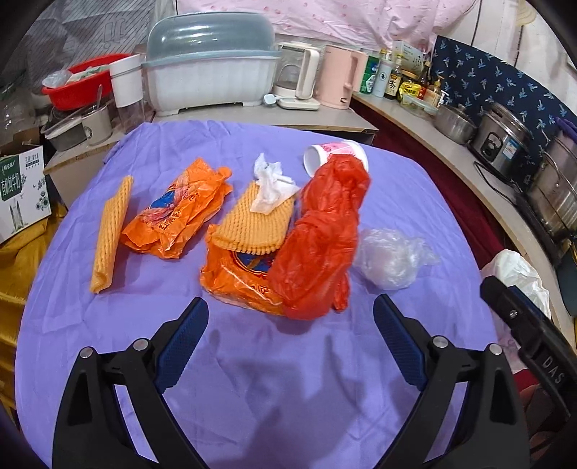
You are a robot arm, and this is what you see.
Operator: The pink kettle located at (339, 81) and the crumpled white tissue located at (271, 184): which is further from the camera?
Robot: The pink kettle
Operator: Is the separation between the purple tablecloth located at (252, 361) and the camera under 40 cm? Answer yes or no.
Robot: Yes
Operator: i need the depth for the red plastic bag located at (321, 238)
(in cm)
Robot: About 15.0 cm
